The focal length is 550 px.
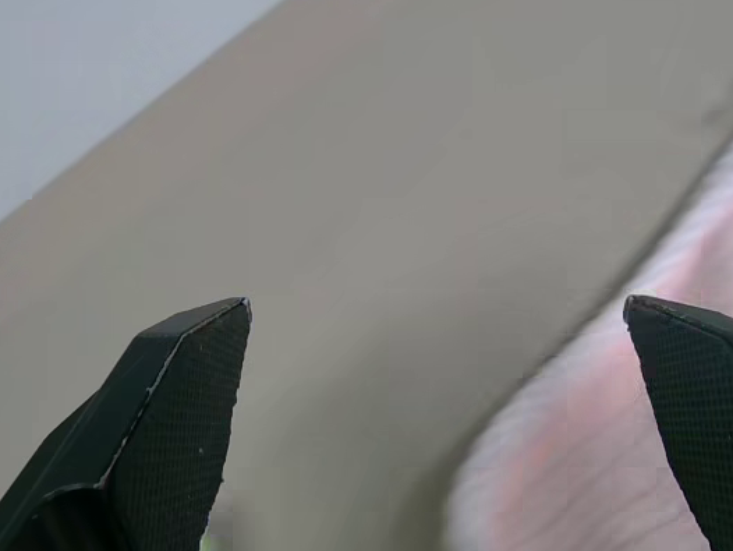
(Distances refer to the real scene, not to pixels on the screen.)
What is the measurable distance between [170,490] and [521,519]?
0.429ft

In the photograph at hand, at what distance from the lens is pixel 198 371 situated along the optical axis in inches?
3.17

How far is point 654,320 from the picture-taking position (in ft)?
0.303

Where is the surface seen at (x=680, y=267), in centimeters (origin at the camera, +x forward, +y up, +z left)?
(18.9, 0.3, -11.1)

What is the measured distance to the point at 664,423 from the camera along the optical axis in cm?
8.9

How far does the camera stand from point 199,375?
8.1 centimetres

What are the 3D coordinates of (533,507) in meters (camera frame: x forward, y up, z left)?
(0.168, -0.072, -0.051)

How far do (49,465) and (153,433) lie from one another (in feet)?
0.036

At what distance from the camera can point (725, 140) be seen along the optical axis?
0.696ft

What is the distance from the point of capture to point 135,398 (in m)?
0.066

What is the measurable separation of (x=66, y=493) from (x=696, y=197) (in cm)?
22.0

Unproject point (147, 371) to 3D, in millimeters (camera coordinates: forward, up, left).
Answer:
(70, -12, 28)

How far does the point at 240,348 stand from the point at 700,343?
0.075 meters

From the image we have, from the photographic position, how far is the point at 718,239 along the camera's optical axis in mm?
189

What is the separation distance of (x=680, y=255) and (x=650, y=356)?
4.64 inches

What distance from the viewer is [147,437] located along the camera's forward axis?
65 mm

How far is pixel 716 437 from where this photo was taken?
7.5 centimetres

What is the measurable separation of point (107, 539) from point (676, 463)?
8.1cm
